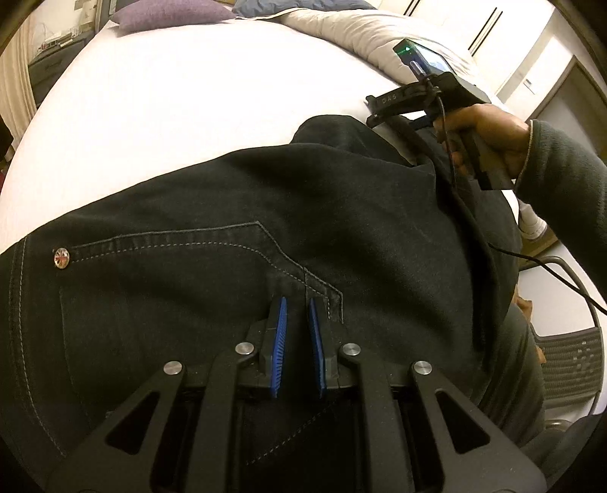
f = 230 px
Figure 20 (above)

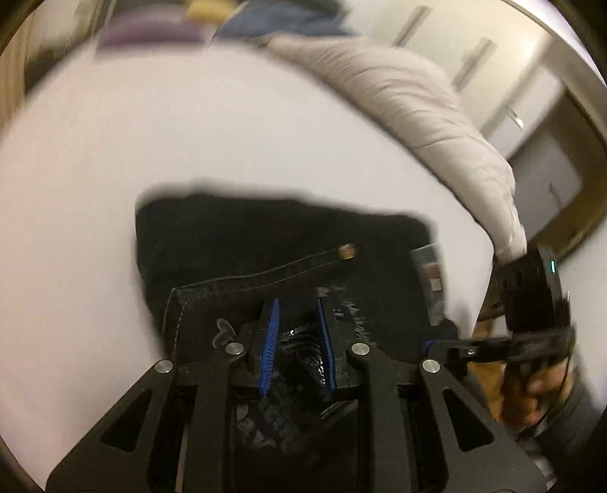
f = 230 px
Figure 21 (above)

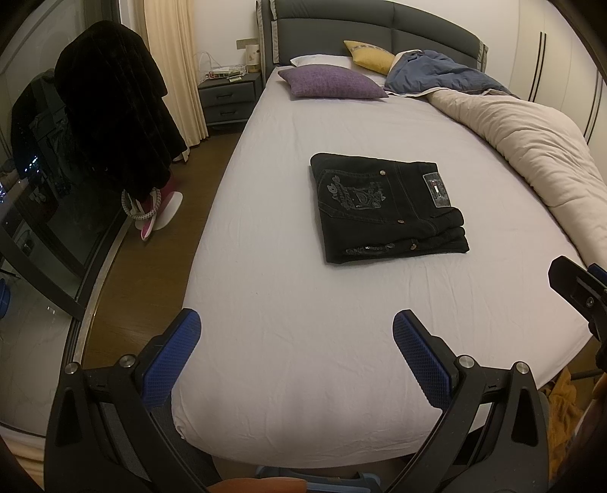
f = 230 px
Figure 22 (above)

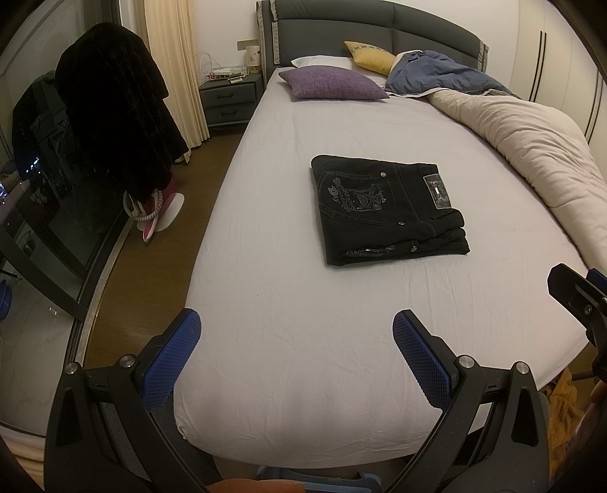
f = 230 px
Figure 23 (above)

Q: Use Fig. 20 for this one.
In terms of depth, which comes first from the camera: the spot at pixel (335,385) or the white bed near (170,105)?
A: the spot at pixel (335,385)
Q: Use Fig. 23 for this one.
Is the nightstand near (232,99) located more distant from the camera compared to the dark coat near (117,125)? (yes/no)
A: yes
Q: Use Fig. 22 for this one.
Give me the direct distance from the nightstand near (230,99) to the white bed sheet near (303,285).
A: ~69.4 inches
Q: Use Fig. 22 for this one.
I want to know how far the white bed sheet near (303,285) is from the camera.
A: ~13.3 inches
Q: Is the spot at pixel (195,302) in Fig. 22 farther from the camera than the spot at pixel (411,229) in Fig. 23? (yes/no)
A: no
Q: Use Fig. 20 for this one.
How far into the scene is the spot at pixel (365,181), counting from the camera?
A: ~6.4 inches
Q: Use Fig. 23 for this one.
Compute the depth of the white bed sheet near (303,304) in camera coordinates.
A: ~12.7 inches
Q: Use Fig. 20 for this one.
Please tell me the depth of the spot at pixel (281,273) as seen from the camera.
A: ~5.4 inches
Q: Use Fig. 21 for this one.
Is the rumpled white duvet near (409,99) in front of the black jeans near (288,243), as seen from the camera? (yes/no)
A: no
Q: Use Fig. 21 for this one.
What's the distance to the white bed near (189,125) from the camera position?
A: ~10.2 inches
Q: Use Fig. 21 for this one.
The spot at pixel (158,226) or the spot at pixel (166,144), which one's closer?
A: the spot at pixel (158,226)
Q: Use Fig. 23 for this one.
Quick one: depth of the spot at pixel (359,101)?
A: ~36.2 inches
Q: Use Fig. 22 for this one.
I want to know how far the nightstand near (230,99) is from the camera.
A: ~59.7 inches
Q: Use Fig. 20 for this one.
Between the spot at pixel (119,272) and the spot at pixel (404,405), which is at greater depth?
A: the spot at pixel (119,272)
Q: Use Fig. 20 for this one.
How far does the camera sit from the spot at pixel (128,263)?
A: ~4.4 inches
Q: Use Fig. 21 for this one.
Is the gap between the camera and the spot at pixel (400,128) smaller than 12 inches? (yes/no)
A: no
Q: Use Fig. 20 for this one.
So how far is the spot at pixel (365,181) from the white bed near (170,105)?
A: ~9.9 inches
